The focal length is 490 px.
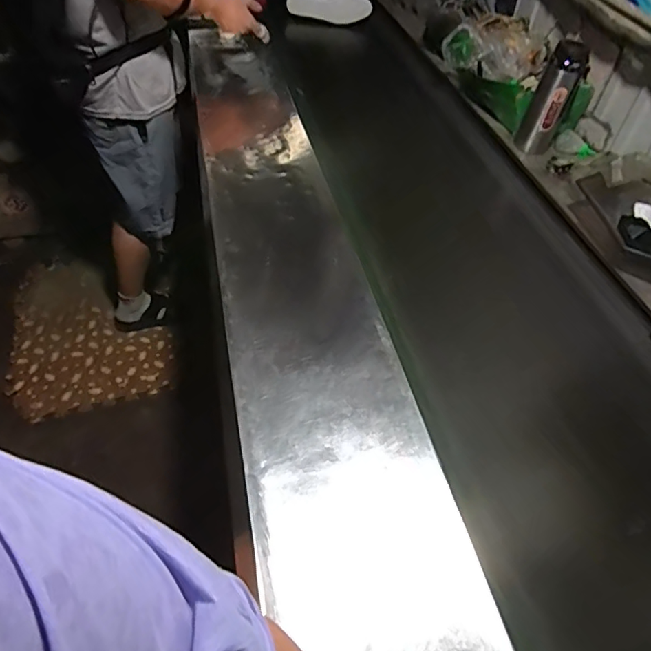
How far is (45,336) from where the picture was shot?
159.4cm

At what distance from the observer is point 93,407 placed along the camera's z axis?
4.891 feet

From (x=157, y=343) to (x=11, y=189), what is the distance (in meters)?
0.80

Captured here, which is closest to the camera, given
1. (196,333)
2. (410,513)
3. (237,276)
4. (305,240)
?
(410,513)

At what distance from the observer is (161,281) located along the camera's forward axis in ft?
5.95

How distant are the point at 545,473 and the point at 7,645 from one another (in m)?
0.76

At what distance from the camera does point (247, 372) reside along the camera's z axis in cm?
63.4

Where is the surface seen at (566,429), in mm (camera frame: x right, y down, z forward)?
(380, 165, 780)

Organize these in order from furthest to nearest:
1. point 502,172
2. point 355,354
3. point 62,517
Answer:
point 502,172 → point 355,354 → point 62,517

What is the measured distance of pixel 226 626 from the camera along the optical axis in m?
0.21

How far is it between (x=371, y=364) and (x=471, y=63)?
98.4cm

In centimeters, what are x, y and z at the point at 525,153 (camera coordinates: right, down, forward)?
(47.8, -41.2, 118.3)

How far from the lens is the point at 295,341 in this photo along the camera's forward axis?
2.227 ft

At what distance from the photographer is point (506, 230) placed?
1207 millimetres

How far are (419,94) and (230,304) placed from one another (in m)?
1.18

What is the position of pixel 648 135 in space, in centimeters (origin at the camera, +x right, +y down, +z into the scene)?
(69.0, -40.6, 105.5)

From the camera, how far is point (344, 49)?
5.537 feet

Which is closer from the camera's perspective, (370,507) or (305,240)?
(370,507)

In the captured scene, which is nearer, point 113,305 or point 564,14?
point 564,14

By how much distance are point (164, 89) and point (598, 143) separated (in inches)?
40.82

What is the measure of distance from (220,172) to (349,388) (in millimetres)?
507

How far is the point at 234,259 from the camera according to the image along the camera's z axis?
785 mm

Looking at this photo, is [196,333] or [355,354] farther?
[196,333]
